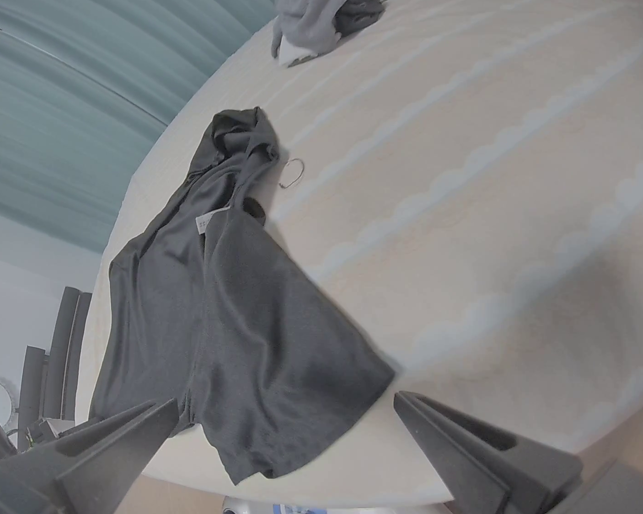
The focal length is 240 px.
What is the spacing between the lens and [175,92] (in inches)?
43.96

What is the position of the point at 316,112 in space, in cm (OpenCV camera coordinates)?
(-0.1, -16.2, 24.8)

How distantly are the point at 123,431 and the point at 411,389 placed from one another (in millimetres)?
124

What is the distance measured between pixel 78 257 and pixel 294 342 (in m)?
2.770

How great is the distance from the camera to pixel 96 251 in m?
1.794

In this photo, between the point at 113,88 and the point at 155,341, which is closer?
the point at 155,341

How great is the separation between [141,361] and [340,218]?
31.7 cm

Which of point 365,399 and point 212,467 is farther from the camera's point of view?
point 212,467

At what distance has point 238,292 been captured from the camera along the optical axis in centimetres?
16.6

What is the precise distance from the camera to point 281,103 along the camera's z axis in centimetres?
30.7

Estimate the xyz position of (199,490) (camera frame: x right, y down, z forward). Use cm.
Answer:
(-10.6, 21.8, 13.8)

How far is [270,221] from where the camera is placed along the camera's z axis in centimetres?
21.6

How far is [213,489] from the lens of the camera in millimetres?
131

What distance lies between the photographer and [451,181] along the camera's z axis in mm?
141

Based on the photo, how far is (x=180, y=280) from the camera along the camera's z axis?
0.261 meters

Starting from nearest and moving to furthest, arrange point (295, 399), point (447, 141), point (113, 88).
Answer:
1. point (295, 399)
2. point (447, 141)
3. point (113, 88)

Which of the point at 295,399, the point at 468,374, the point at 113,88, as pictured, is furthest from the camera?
the point at 113,88

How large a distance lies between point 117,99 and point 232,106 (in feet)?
4.414

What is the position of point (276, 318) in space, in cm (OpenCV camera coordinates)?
(-3.1, 4.3, 15.9)

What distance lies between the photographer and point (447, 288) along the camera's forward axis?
120 mm

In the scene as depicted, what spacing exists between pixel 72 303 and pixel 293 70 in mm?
2541

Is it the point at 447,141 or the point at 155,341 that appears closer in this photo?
the point at 447,141

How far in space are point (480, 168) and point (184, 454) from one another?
1.086 ft
